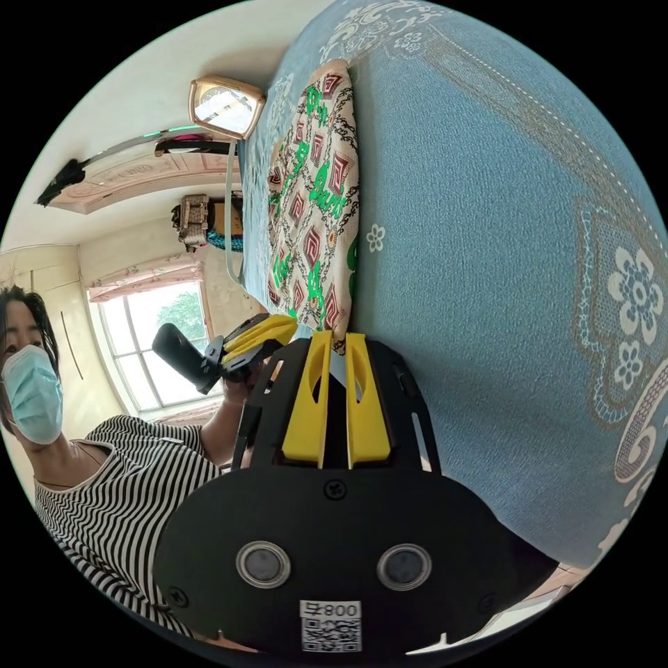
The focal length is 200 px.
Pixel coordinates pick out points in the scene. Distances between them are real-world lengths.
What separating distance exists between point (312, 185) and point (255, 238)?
1.845ft

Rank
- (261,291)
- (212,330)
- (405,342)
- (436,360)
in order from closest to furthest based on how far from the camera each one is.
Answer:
1. (436,360)
2. (405,342)
3. (261,291)
4. (212,330)

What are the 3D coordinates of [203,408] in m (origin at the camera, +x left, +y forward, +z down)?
(2.674, 3.247, 1.363)

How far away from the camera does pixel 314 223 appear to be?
9.09 inches

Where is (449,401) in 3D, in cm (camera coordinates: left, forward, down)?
(-7.8, 11.8, 4.2)

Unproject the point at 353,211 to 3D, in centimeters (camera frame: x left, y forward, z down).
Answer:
(-1.7, 16.4, -12.5)

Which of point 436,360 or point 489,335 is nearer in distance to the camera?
point 489,335

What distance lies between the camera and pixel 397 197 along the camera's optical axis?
0.13m

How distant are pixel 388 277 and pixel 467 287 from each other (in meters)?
0.07

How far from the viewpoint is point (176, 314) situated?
275.5cm

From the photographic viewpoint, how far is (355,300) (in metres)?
0.20

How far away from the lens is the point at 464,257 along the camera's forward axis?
0.10 metres

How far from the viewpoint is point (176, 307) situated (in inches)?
106.84

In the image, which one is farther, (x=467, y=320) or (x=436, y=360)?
(x=436, y=360)

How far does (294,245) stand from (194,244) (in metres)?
2.92

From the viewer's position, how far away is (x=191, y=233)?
1.73 meters

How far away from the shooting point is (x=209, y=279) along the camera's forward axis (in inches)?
108.19

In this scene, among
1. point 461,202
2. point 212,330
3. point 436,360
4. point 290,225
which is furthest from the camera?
point 212,330

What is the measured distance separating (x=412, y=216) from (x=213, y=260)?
3502 mm

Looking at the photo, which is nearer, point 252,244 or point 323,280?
point 323,280

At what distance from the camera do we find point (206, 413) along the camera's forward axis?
3236mm

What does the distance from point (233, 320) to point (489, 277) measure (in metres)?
3.74

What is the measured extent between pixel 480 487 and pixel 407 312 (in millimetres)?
146
